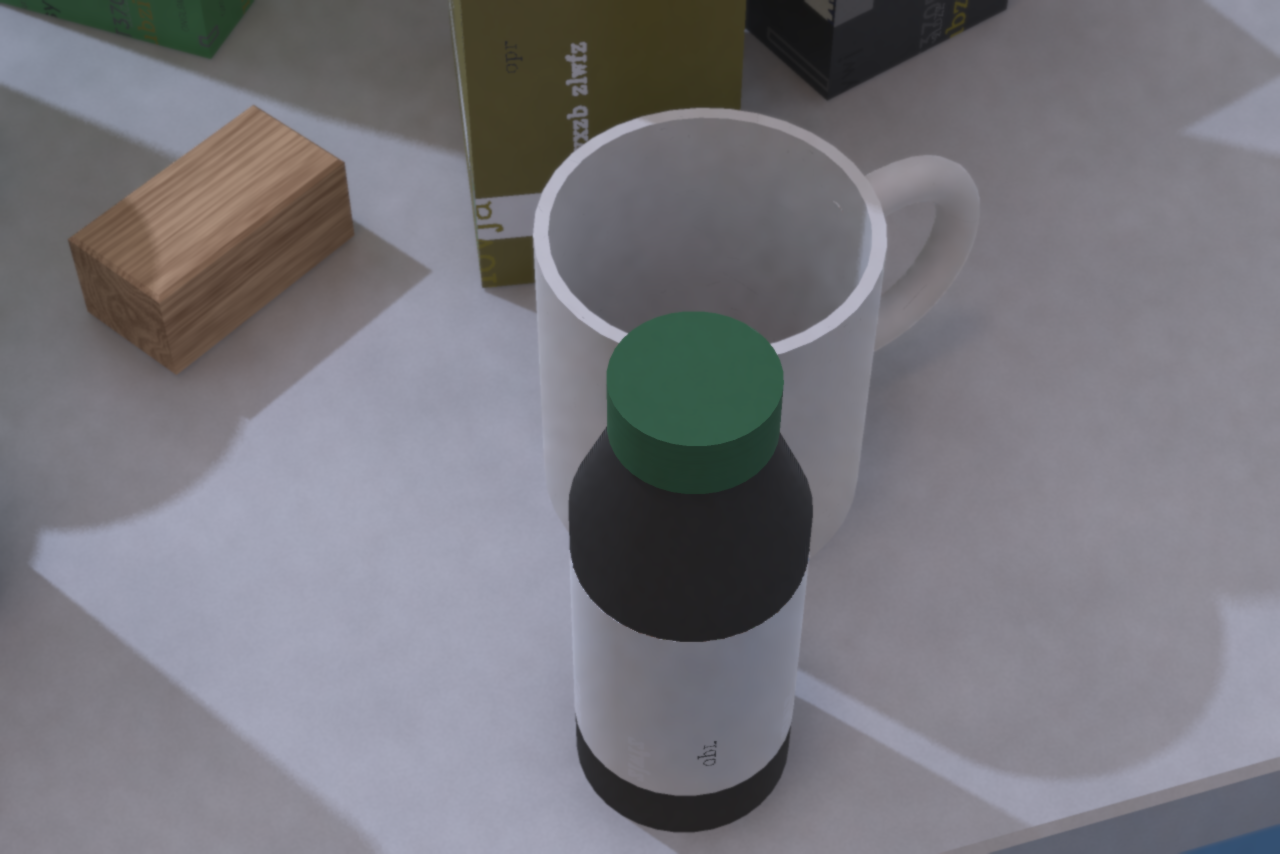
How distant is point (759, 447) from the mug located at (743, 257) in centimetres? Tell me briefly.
Measured point to point, the mug located at (743, 257) and point (759, 447) are 13.7 cm apart.

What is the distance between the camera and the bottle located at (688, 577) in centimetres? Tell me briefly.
Relative to the camera, the bottle located at (688, 577) sits at a depth of 39.3 cm.

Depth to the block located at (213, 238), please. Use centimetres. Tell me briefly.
The distance between the lens and the block located at (213, 238) is 52.5 cm.

